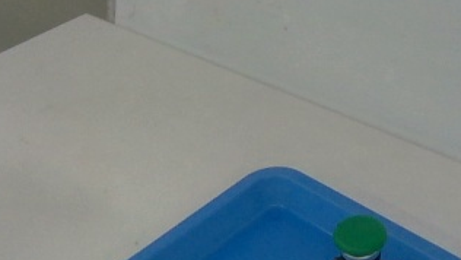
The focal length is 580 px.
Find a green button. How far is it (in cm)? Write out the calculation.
Pixel: (361, 237)
Endpoints: (333, 236), (385, 236)
Apparent span = 385 - 333 = 52 px
True span ≈ 3.6 cm
Distance = focal length × true span / apparent span = 580 × 3.6 / 52 = 40.2 cm
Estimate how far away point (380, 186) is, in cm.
56.1
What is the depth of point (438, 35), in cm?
57.1
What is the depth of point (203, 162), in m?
0.619
